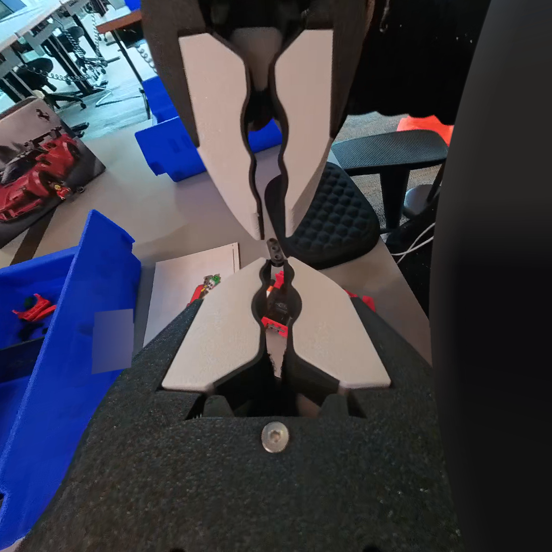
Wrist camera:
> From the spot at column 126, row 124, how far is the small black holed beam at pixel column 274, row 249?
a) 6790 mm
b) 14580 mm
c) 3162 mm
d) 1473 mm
c)
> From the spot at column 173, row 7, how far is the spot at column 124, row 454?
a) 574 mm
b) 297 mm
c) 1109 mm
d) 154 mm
d)
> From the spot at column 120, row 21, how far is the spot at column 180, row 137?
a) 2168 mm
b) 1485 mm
b)
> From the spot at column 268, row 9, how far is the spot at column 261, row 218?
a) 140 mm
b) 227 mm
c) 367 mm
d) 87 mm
d)
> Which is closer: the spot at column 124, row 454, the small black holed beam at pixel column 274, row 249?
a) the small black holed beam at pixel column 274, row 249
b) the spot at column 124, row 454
b)
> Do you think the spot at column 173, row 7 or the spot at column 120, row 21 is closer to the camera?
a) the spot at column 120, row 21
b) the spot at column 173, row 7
b)
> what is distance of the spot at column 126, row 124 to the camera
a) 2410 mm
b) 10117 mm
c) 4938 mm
a)
